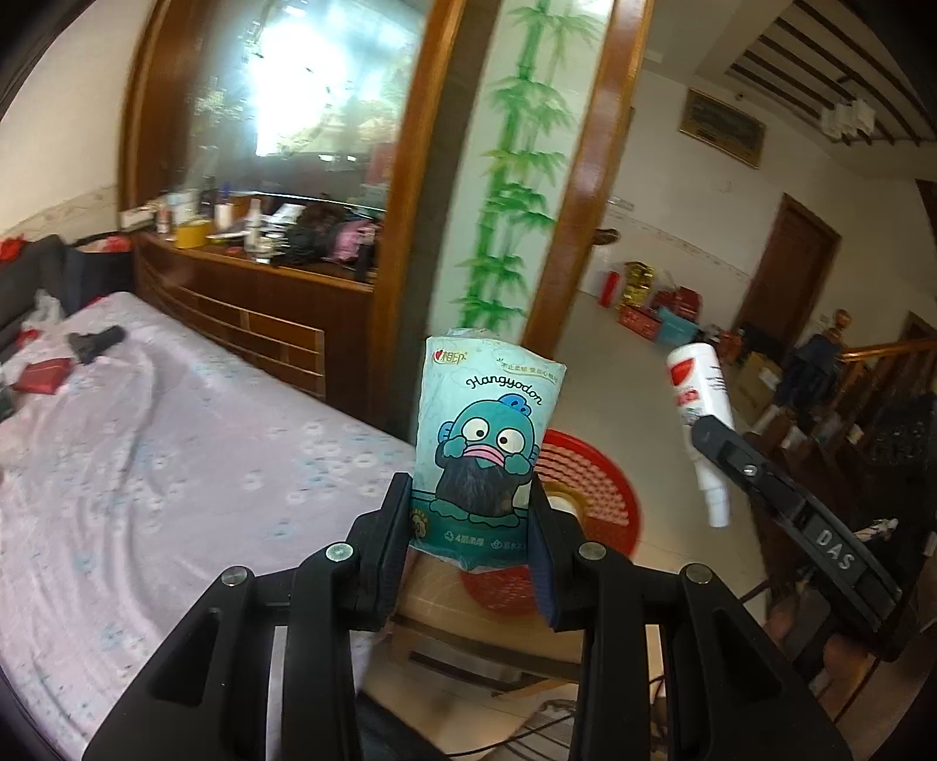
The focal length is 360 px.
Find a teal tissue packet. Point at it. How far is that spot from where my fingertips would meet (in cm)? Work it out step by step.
Where the fingertips would meet: pixel (465, 483), depth ≈ 13.1 cm
Teal tissue packet: pixel (489, 394), depth ≈ 10.7 cm
Ahead = object depth − fingertip depth = 10.7 − 13.1 = -2.4 cm
Right of the fingertips ≈ 0.7 cm
Down from the fingertips ≈ -3.3 cm
Total distance = √(ahead² + right² + down²) = √((-2.4)² + 0.7² + (-3.3)²) = 4.1 cm
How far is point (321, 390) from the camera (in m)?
0.726
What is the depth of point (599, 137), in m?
0.336
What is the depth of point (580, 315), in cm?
325.7
